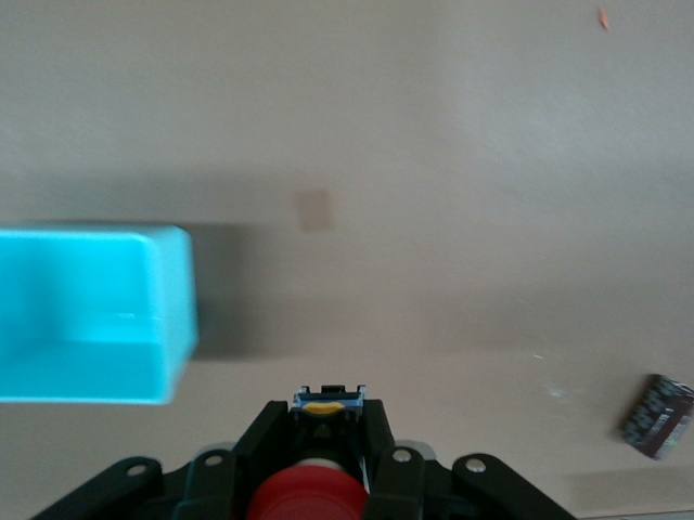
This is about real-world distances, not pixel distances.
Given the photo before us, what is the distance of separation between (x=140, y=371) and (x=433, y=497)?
253 mm

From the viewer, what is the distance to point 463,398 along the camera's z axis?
0.34 metres

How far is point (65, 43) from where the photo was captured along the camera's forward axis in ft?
0.89

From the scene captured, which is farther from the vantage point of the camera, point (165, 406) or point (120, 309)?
point (165, 406)

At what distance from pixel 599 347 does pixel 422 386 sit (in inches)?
5.64

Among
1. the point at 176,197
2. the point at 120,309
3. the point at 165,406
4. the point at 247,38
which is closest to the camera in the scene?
the point at 247,38

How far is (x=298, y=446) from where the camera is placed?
12.5cm

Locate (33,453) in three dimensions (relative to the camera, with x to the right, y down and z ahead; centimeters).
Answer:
(-26.5, 15.7, 34.8)

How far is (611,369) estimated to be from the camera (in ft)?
1.10

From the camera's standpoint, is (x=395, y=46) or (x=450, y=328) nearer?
(x=395, y=46)

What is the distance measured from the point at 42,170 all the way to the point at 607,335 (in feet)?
1.43

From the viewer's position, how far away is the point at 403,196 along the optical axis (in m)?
0.30

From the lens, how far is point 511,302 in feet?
1.05

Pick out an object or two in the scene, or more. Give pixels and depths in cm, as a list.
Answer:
- red cap [306,496]: 9.3 cm
- cyan bin [91,314]: 31.9 cm

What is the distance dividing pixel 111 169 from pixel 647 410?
446 millimetres

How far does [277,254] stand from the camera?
30.8 cm

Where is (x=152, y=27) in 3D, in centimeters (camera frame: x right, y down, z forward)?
(-12.8, -15.3, 26.9)

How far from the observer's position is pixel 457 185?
297mm
